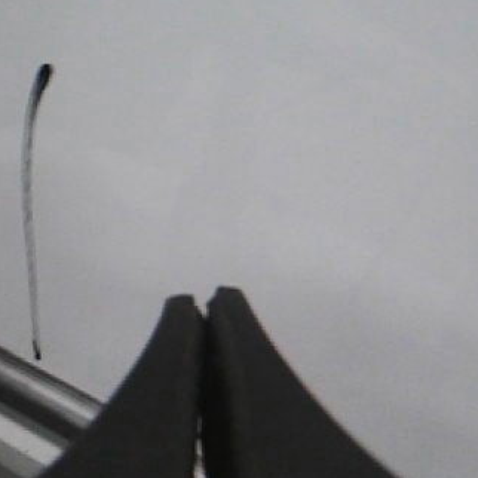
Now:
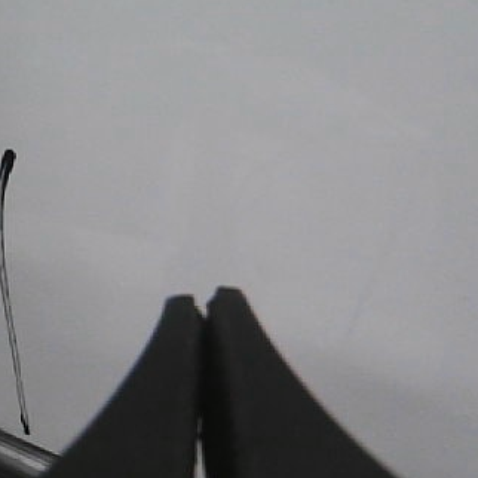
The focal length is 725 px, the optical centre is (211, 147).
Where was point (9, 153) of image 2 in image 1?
[46, 68]
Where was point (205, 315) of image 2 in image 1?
on the gripper
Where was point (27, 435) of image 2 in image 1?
[38, 360]
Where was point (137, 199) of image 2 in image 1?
[180, 127]
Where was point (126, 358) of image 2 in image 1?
[152, 293]
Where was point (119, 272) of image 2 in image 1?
[152, 203]
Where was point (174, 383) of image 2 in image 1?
on the gripper
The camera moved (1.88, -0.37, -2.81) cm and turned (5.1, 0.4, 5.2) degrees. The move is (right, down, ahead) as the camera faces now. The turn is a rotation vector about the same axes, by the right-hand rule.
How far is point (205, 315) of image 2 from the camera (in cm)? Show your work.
Same point in image 1: it moves with the camera, so can't triangulate
Depth ≈ 10.4 cm
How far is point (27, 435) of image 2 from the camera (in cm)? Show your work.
Same point in image 1: (38, 360)
Lens distortion: small
Corrected for the turn = (38, 360) rotated by (-5.1, -0.4, -5.2) degrees = (51, 448)
Disparity in x = 51 − 27 = 24 px
Pixels from centre = 51 − 211 = -160 px
Depth = (focal length × move right − pixels from centre × move ahead) / disparity = (725 × 1.88 − (-160) × (-2.81)) / 24 = (1363 − 449.6) / 24 = 913.4 / 24 = 38.1 cm
